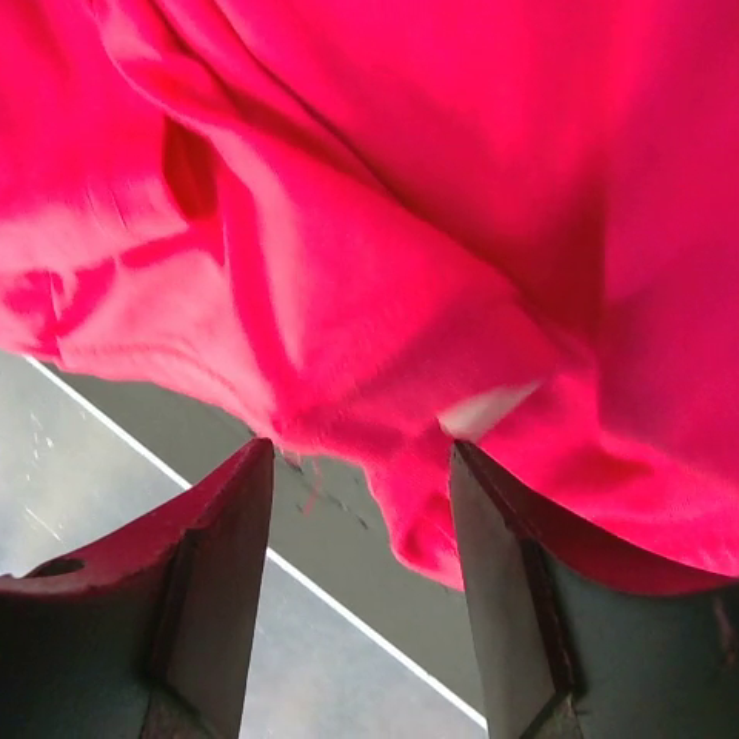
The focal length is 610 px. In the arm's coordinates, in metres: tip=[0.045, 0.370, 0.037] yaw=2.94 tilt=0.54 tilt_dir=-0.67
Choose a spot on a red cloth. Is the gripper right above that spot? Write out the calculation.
Red cloth: at (336, 219)
Going straight down, the gripper lands at: (357, 454)
Offset right in the picture ≈ -0.005 m
Offset up in the picture ≈ 0.058 m
Picture right, in the arm's axes = (cos(yaw), sin(yaw)) = (cos(2.94), sin(2.94)) = (-0.980, 0.200)
Picture up, in the arm's axes = (-sin(yaw), cos(yaw)) = (-0.200, -0.980)
Move = offset right · picture right + offset up · picture up = -0.005 · (-0.980, 0.200) + 0.058 · (-0.200, -0.980) = (-0.007, -0.058) m
New position = tip + move = (0.045, 0.370) + (-0.007, -0.058) = (0.038, 0.312) m
Distance to move = √((-0.007)² + (-0.058)²) = 0.058 m
Lined up (within 0.02 m)? 0.058 ≥ 0.02, so no
